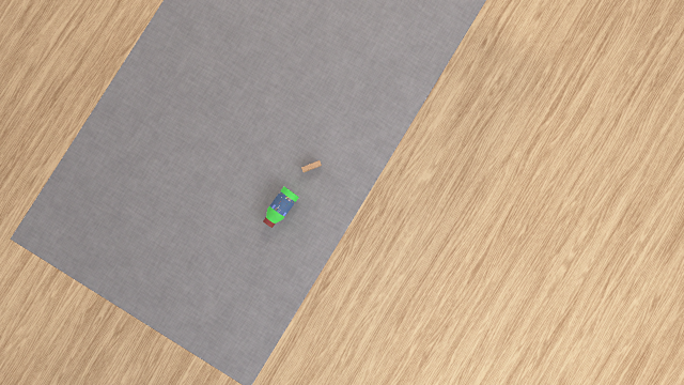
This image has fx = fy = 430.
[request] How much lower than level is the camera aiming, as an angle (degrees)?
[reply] 87
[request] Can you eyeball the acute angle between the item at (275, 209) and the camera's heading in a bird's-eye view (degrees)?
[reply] 37
